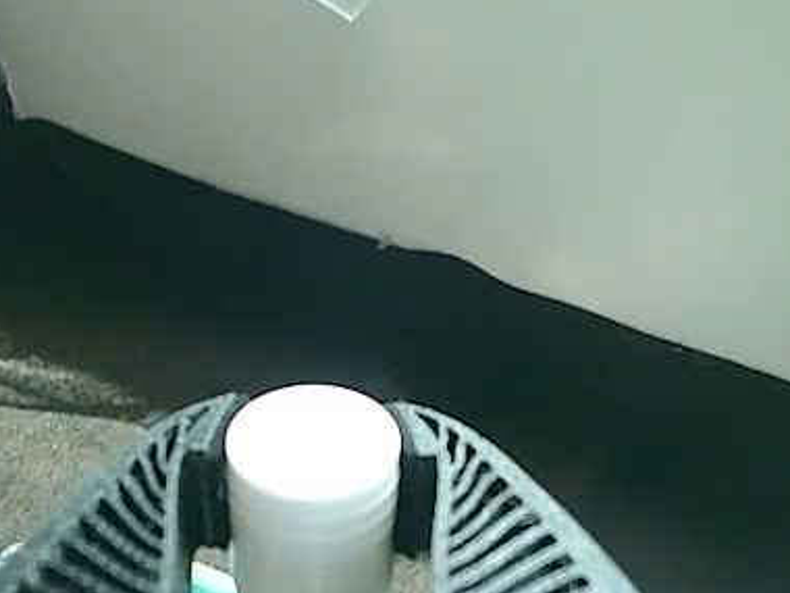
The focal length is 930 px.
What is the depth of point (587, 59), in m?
0.42
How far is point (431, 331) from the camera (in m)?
0.50
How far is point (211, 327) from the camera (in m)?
0.52
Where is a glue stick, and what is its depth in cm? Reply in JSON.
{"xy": [310, 450], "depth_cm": 11.7}
